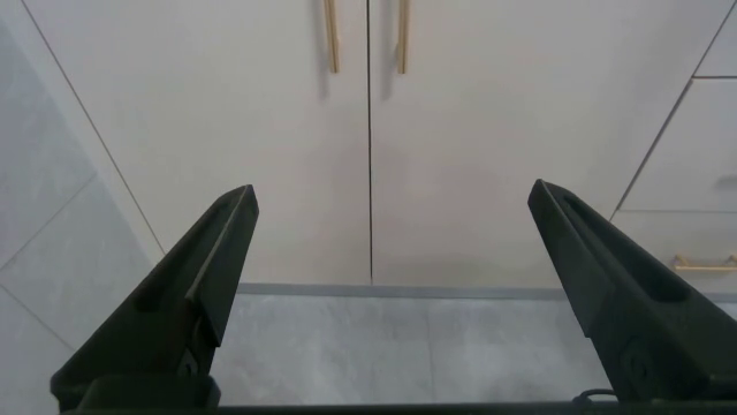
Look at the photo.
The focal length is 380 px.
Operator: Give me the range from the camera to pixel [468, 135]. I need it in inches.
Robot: 20.6 in
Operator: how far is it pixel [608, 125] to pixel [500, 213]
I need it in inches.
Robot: 7.9 in
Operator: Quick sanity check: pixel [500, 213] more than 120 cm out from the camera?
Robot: no
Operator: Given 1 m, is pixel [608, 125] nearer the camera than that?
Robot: yes
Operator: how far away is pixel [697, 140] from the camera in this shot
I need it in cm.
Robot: 52.5 cm
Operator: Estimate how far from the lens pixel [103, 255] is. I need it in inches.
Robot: 23.5 in
